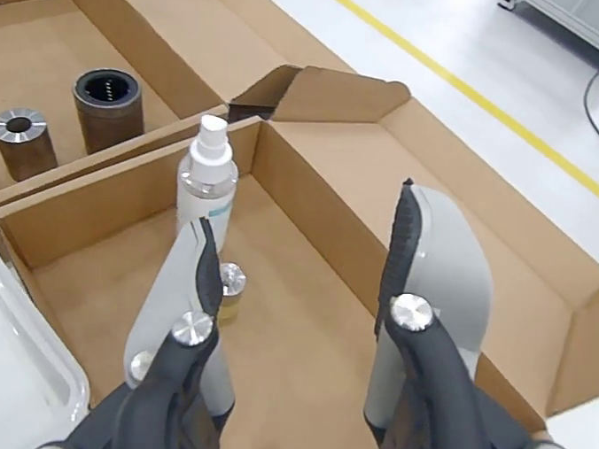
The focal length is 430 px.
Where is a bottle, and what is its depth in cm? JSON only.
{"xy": [208, 174], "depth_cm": 27.4}
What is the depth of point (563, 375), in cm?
32.4
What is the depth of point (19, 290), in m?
0.216
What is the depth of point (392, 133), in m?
0.528
